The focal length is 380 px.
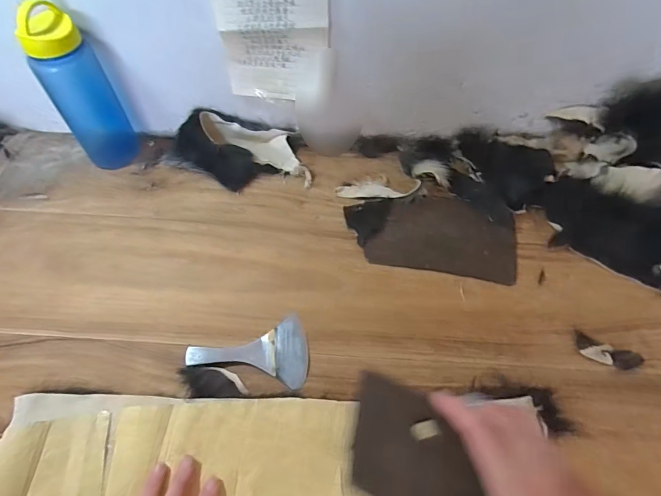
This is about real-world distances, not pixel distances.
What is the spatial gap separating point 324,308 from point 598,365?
0.325 m

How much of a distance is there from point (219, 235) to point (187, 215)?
0.063 meters

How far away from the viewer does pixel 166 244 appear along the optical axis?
1.671 feet

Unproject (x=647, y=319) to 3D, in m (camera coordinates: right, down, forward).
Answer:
(0.388, 0.088, 0.487)

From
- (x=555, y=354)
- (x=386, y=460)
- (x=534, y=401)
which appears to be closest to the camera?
(x=386, y=460)

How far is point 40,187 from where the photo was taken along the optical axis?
0.560 metres

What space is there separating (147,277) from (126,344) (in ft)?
0.294

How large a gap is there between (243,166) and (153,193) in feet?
0.470

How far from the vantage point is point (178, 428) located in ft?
1.260

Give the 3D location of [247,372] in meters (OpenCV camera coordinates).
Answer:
(-0.097, 0.143, 0.428)

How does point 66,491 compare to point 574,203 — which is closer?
point 66,491

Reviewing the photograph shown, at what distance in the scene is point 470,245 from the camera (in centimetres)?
53.6

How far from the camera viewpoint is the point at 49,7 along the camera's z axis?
0.423 meters

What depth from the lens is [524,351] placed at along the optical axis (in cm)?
46.3

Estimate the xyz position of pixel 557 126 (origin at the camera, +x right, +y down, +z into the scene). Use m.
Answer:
(0.336, -0.181, 0.580)

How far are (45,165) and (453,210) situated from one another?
0.645m

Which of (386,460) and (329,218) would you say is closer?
(386,460)

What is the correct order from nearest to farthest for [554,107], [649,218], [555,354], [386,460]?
1. [386,460]
2. [555,354]
3. [649,218]
4. [554,107]

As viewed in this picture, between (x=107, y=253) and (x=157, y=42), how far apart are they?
0.972 ft

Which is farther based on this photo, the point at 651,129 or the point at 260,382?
the point at 651,129

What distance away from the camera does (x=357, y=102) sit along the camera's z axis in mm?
556

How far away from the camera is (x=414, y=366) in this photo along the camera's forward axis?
445 millimetres

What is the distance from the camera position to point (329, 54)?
495mm
